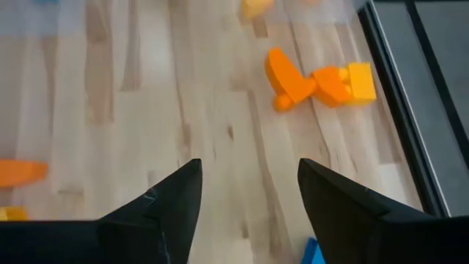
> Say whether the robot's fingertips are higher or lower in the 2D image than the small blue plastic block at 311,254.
The robot's fingertips are higher in the 2D image.
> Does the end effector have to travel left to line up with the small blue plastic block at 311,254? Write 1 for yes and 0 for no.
0
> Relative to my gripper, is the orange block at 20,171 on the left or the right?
Pretty sure it's left.
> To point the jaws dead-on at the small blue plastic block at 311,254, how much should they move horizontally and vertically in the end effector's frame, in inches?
It's 3.7 inches right and 8.2 inches down.
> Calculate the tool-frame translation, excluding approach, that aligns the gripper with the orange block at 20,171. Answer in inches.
It's 11.2 inches left and 3.9 inches down.
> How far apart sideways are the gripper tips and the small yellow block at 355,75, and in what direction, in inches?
I'd say 7.3 inches right.
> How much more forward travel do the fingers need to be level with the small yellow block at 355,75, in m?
I'd say 0.292 metres.
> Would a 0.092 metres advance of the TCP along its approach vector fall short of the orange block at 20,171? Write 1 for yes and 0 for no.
1
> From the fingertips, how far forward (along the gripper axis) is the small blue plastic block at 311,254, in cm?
Roughly 14.1 centimetres ahead of the tips.
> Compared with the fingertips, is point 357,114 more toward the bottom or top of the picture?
Point 357,114 is nearer the top of the picture than the fingertips.
